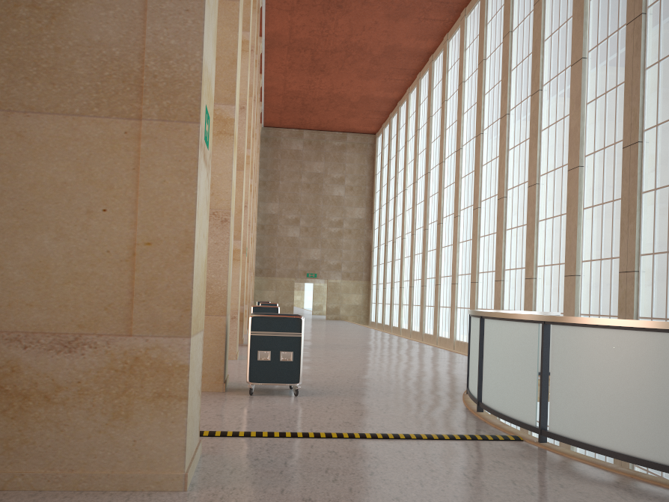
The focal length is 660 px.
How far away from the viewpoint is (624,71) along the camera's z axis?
1922 centimetres

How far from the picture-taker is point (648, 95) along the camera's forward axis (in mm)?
17908

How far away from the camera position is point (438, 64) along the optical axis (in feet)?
133

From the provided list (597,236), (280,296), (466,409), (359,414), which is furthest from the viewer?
(280,296)

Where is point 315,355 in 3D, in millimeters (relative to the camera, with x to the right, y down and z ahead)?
(-630, 3460, 21717)

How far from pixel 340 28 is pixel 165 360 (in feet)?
115

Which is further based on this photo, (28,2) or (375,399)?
(375,399)

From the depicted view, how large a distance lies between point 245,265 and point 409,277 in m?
20.6

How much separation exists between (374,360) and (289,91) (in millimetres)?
33595

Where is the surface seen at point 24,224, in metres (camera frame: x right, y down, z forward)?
(-2.91, -0.24, 6.25)

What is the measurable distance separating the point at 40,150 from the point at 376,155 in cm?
5589

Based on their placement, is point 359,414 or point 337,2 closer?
point 359,414

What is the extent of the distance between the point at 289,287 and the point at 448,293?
1046 inches

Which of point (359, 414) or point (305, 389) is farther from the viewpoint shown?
point (305, 389)

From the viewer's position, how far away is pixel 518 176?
2679 cm

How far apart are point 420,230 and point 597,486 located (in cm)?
3634

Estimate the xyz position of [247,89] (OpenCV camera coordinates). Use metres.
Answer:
(-2.58, -4.77, 19.88)

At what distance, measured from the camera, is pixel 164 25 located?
6.50 metres

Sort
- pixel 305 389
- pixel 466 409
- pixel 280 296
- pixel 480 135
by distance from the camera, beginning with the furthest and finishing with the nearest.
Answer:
pixel 280 296, pixel 480 135, pixel 305 389, pixel 466 409

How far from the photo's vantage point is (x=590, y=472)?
24.5ft

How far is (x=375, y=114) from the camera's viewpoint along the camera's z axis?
5558 cm

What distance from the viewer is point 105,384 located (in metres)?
6.20

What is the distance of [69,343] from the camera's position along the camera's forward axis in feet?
20.3
